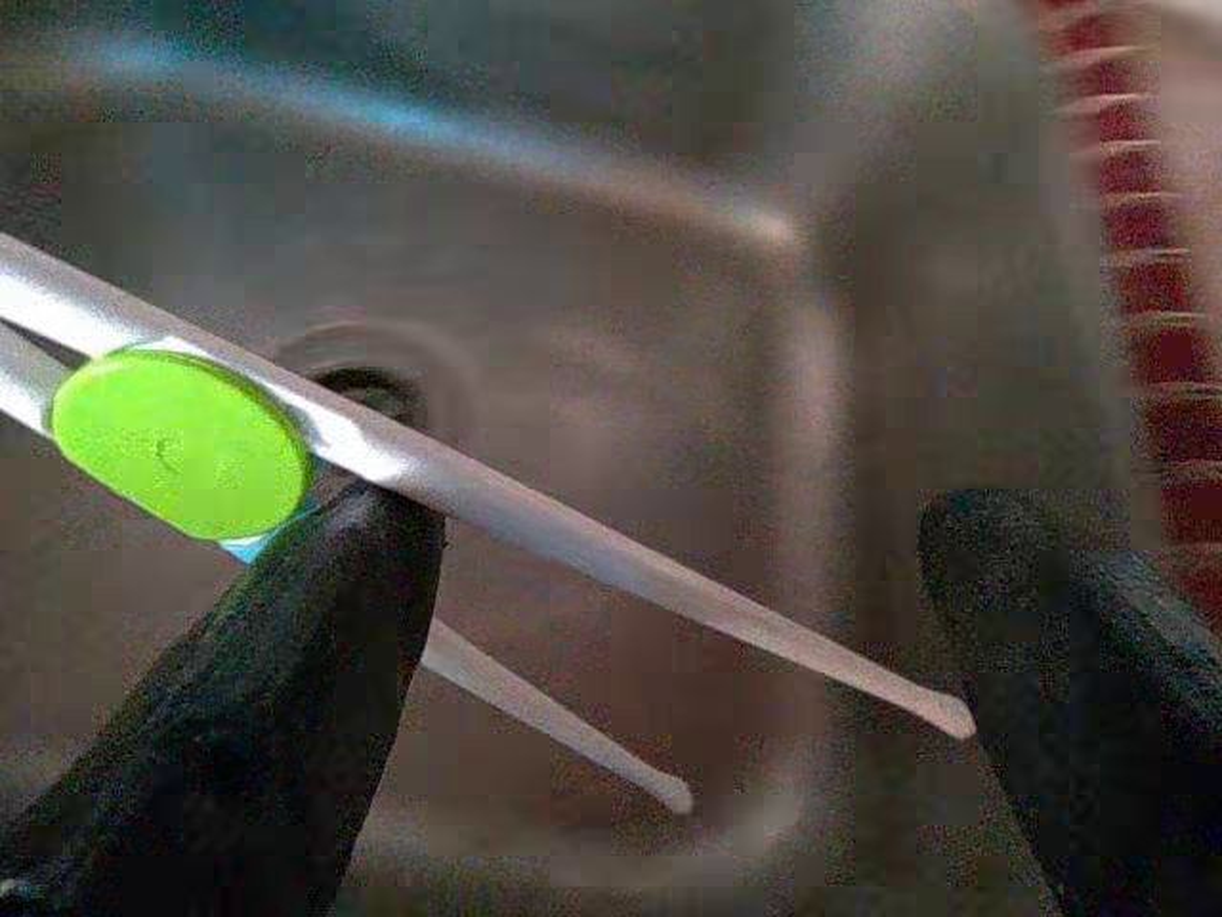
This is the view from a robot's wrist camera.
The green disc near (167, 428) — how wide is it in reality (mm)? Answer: 27 mm
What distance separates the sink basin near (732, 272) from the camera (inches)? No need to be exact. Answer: It's 13 in away.
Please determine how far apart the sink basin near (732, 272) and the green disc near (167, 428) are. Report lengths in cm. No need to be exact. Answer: About 28 cm, straight-line.
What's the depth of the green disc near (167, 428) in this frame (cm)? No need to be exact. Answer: I'd estimate 9 cm.
